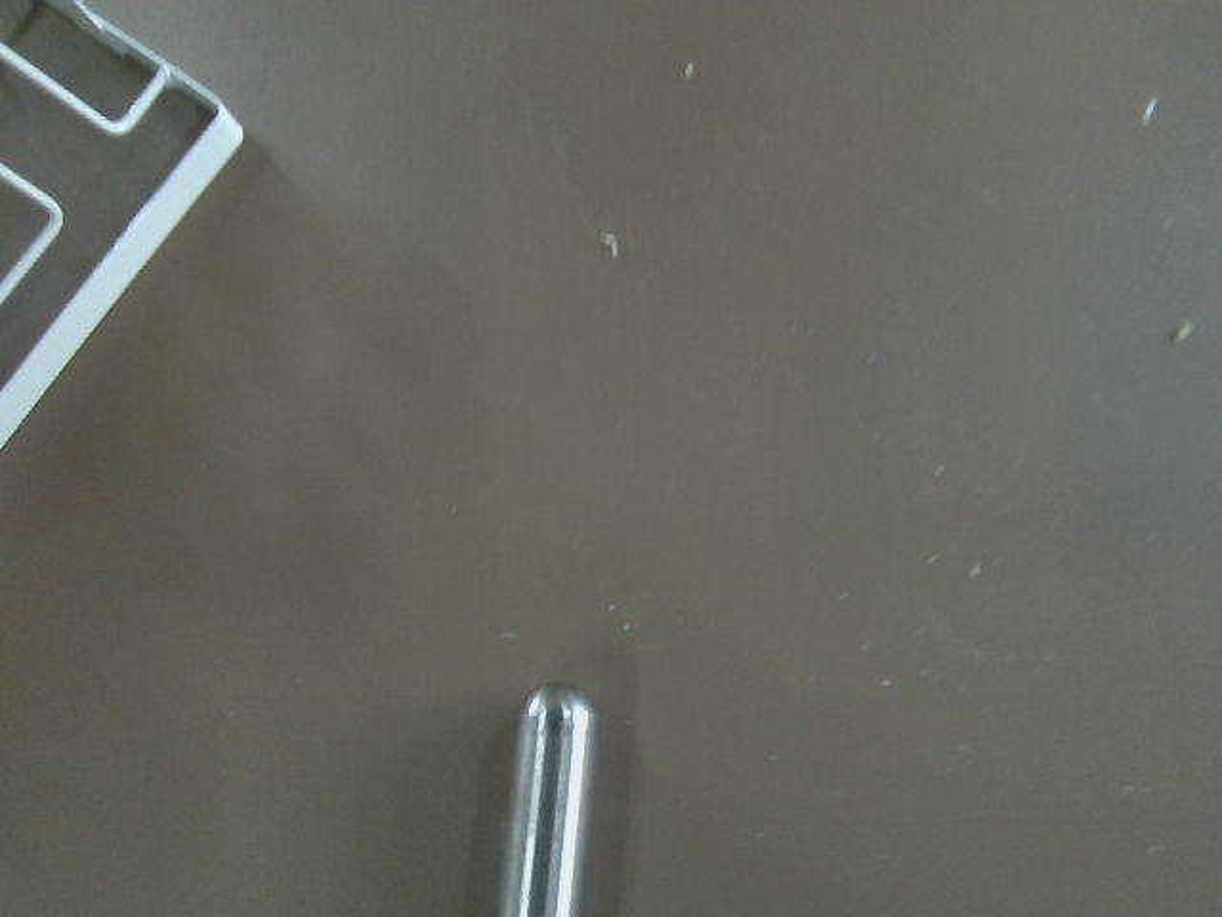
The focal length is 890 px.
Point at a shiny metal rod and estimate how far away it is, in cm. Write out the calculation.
Position in the image: (541, 883)
Edge pixels: (512, 798), (588, 805)
Size in the image = √((588 − 512)² + (805 − 798)²) = 76 px
True size ≈ 2.2 cm
Depth = focal length × true size / size in the image = 890 × 2.2 / 76 = 25.8 cm
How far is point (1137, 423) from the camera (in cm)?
26.1
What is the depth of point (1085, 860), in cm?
24.4
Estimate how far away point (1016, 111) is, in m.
0.279
